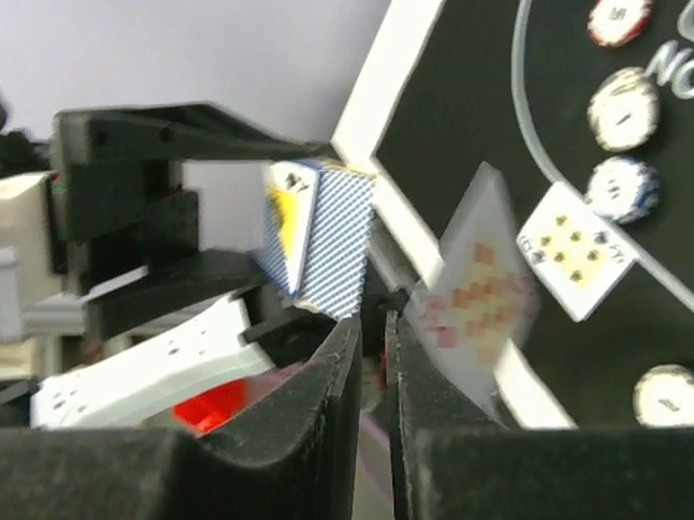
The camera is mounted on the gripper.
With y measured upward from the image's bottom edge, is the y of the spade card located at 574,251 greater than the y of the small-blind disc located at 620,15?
no
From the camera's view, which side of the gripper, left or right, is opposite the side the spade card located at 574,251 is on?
left
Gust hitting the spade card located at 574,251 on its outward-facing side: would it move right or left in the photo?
left
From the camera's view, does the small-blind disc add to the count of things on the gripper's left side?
no
